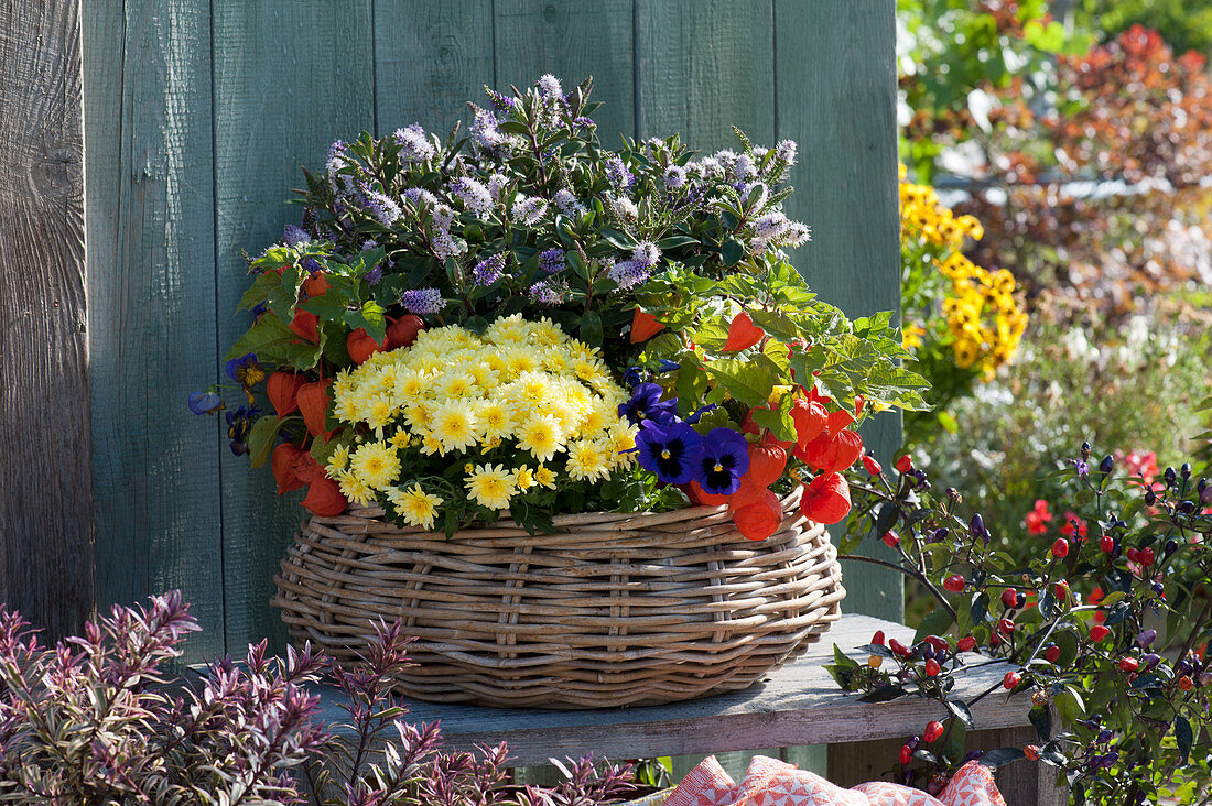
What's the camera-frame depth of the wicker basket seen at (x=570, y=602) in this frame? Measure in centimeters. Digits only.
135

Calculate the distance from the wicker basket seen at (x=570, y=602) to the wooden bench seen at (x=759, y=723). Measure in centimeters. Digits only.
21

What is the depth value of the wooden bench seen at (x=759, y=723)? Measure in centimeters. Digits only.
142

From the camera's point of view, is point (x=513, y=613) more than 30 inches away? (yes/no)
Yes.

